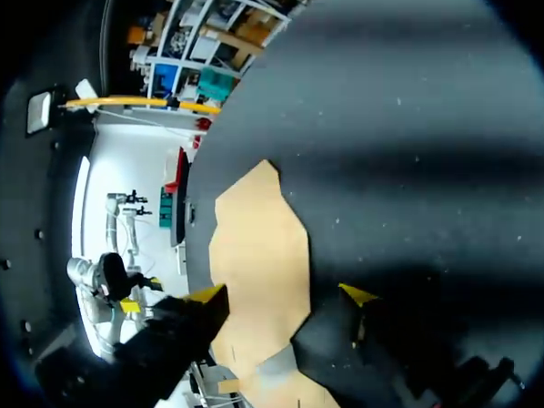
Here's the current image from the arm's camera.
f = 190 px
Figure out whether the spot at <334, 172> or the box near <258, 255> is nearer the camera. The spot at <334, 172>
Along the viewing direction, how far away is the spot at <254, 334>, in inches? 8.0 in
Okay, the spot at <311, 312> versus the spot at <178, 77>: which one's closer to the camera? The spot at <311, 312>
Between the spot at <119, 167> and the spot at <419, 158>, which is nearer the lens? The spot at <419, 158>
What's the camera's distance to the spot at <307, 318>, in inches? 5.3 in
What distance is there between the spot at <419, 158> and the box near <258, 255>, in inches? 6.9 in
